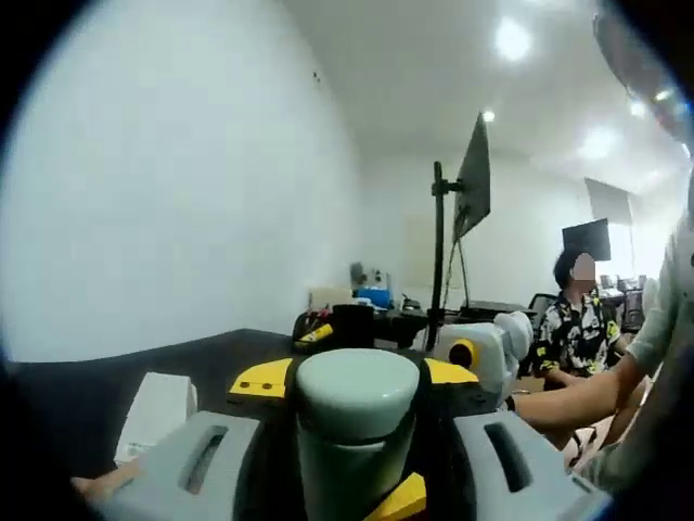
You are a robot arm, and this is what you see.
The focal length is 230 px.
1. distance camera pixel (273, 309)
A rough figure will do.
3 ft.
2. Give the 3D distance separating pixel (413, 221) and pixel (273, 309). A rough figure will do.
I get 6 ft.
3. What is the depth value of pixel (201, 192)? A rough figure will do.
Pixel (201, 192) sits about 2 ft away.
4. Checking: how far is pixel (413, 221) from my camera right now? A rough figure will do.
That's 8 ft.
